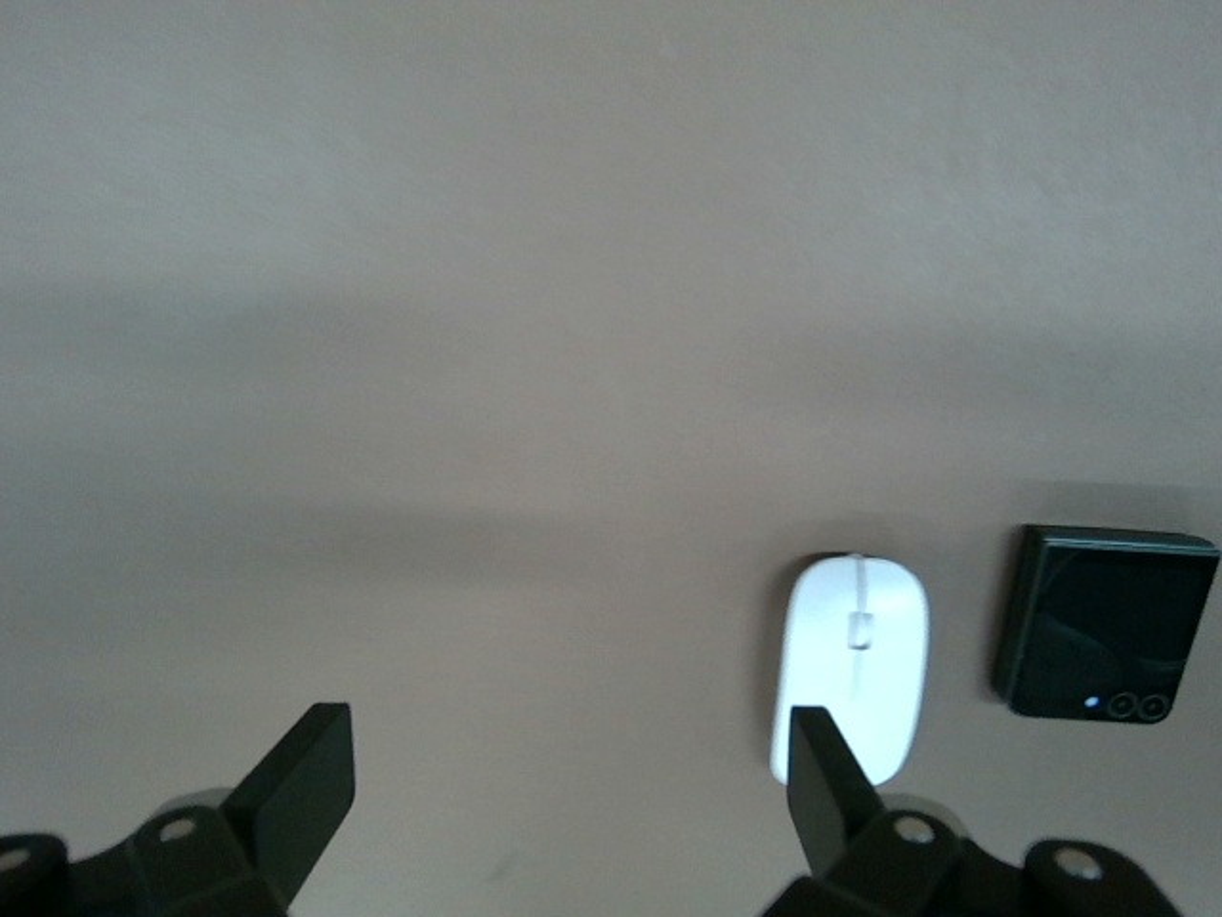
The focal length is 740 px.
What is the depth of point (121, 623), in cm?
32.6
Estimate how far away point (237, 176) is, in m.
0.276
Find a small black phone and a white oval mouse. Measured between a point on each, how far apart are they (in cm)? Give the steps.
Small black phone: at (1106, 623), depth ≈ 30.8 cm
White oval mouse: at (860, 660), depth ≈ 29.7 cm
Difference in the image plane ≈ 10.8 cm
Depth difference = 30.8 - 29.7 = 1.1 cm
Distance = √(difference in the image plane² + depth difference²) = √(10.8² + 1.1²) = 10.9 cm
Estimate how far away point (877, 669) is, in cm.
29.8
